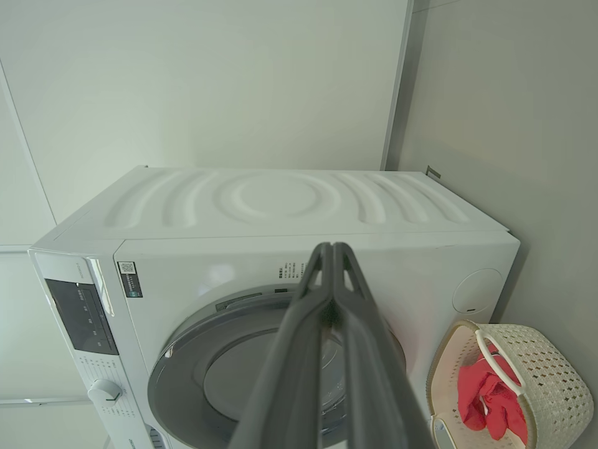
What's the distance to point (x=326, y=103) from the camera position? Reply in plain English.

Estimated at 95.1 cm.

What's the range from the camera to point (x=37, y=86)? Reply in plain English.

That's 88.6 cm.

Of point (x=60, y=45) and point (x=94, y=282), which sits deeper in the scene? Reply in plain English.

Point (x=60, y=45) lies farther out.

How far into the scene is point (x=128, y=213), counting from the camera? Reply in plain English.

58.5 cm from the camera.

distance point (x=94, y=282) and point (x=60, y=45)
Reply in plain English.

About 74.0 cm.

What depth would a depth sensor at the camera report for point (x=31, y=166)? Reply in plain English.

It's about 93.9 cm away.

